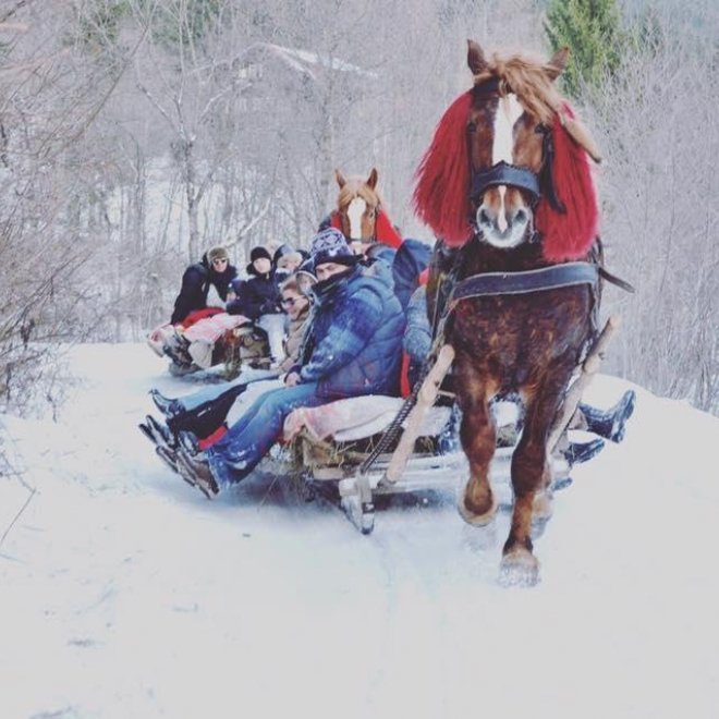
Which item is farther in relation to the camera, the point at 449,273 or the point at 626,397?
the point at 626,397

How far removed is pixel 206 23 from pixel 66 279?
19648 millimetres

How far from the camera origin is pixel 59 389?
8.02 metres

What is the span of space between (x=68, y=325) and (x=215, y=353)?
149 inches

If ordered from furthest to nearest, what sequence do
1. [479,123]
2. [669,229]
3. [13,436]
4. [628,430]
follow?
[669,229] → [628,430] → [13,436] → [479,123]

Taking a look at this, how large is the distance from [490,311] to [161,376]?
739 centimetres

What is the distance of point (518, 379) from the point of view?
14.3 feet

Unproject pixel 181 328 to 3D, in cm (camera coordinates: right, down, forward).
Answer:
(-188, -33, 1063)

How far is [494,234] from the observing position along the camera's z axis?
12.4 feet

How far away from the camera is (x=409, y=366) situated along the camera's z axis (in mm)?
5617

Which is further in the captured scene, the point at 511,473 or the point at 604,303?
the point at 604,303

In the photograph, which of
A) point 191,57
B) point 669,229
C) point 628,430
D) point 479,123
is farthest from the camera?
point 191,57

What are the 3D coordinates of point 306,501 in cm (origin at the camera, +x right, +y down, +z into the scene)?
(-30, 82, 581)

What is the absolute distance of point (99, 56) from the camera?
6078mm

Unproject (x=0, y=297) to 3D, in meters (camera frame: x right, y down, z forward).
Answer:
(-1.84, -0.32, 5.17)

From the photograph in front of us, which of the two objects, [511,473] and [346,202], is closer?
[511,473]

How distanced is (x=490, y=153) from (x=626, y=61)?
1673 cm

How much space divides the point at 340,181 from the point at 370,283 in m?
2.74

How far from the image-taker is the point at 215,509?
5574 millimetres

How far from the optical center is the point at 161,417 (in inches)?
324

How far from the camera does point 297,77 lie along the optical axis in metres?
22.7

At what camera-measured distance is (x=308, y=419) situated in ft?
17.1

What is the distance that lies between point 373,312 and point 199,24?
72.9 feet
